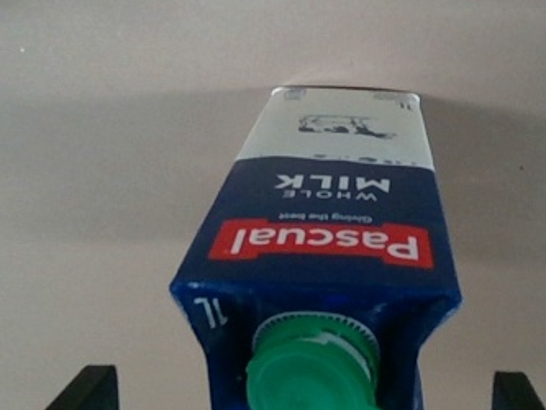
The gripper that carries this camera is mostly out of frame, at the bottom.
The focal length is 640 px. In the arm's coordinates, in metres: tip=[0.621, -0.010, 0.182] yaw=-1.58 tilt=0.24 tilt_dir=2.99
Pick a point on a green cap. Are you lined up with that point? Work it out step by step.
Green cap: at (317, 386)
Spot straight below the gripper: (306, 406)
Offset right in the image ≈ 0.005 m
Offset up in the image ≈ 0.024 m
Image right, in the arm's axes = (cos(yaw), sin(yaw)) = (cos(-1.58), sin(-1.58)) = (-0.009, -1.000)
Image up, in the arm's axes = (-sin(yaw), cos(yaw)) = (1.000, -0.009)
Move = offset right × image right + offset up × image up = 0.005 × (-0.009, -1.000) + 0.024 × (1.000, -0.009) = (0.024, -0.005) m
Goal = tip + move = (0.621, -0.010) + (0.024, -0.005) = (0.645, -0.015) m
Distance to move = √(0.024² + (-0.005)²) = 0.025 m
Lined up (within 0.02 m)? 0.025 ≥ 0.02, so no
